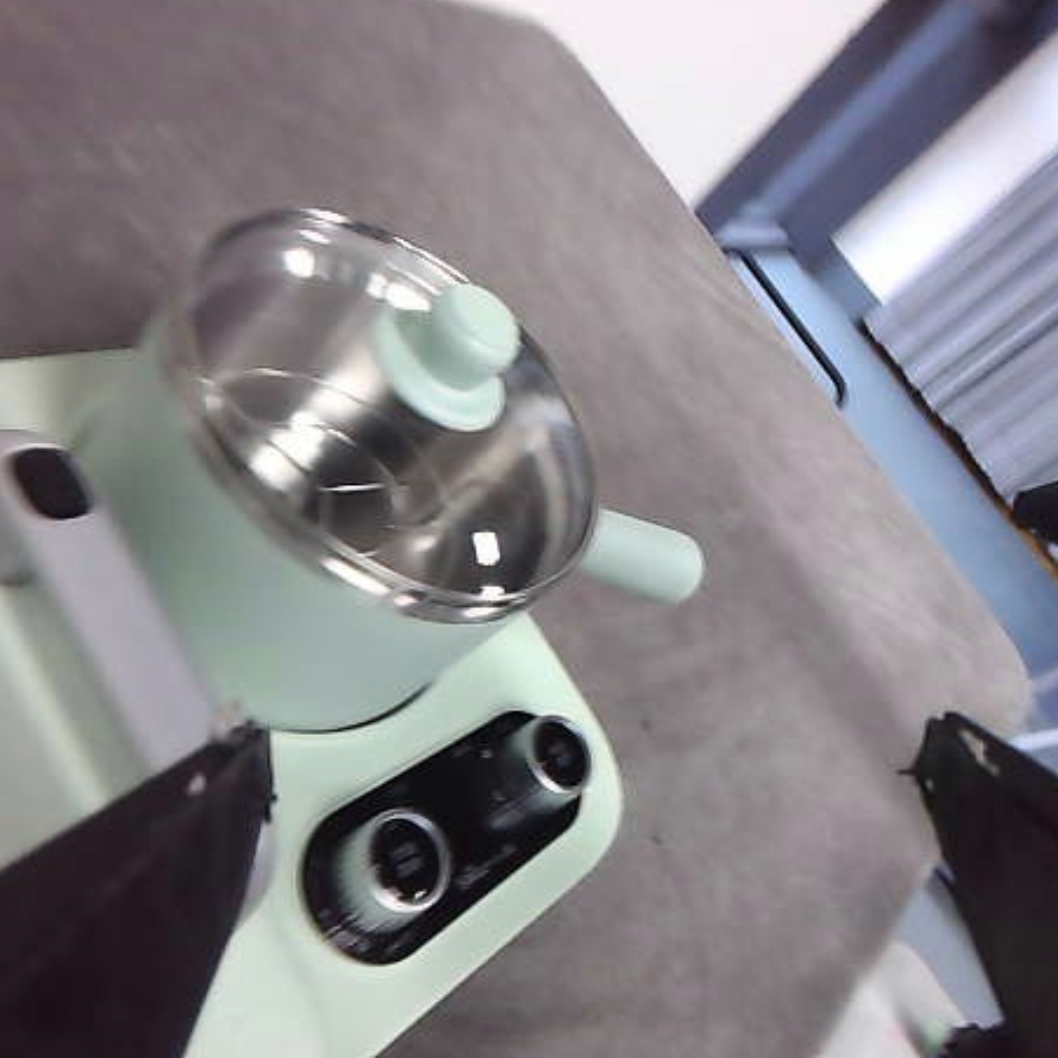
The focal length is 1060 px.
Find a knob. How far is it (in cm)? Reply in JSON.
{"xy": [397, 857], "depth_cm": 33.2}
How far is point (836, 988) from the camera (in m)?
0.54
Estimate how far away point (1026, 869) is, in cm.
9.6
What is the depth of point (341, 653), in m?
0.32
